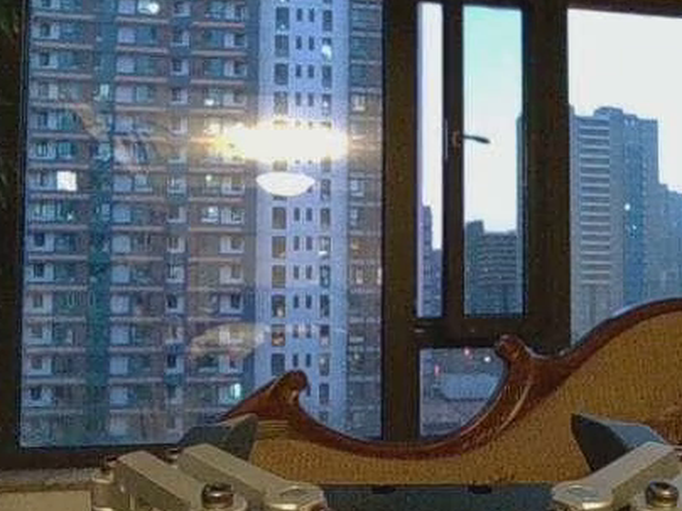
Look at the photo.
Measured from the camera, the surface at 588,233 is 217.8 centimetres away.
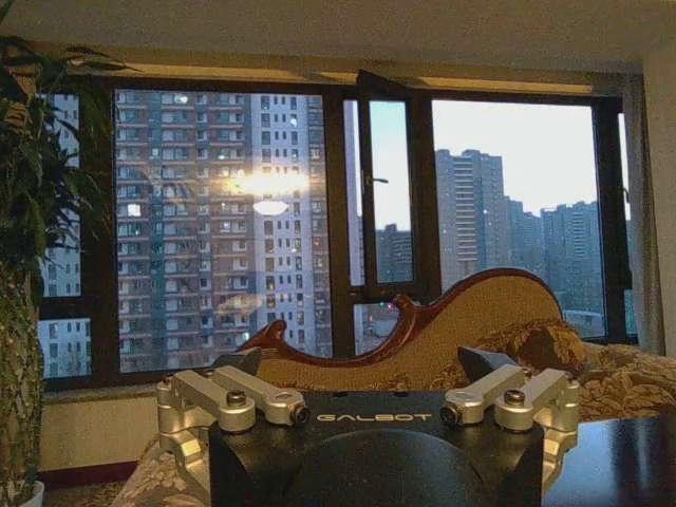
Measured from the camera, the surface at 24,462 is 137.1 centimetres away.
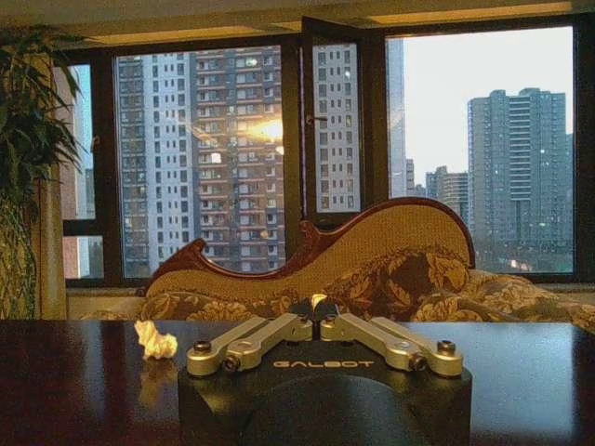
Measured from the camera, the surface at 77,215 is 236.4 centimetres away.
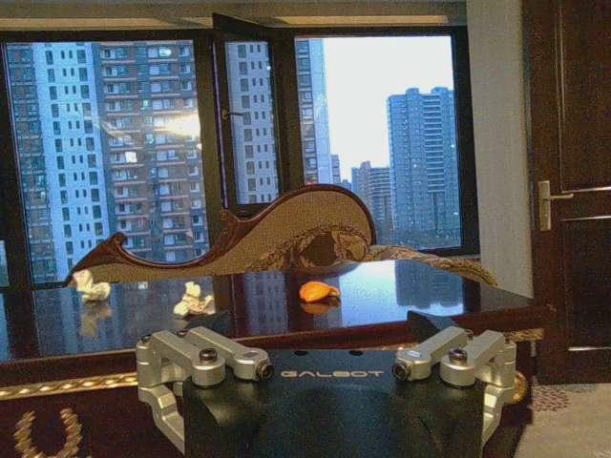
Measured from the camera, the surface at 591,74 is 157.0 centimetres away.
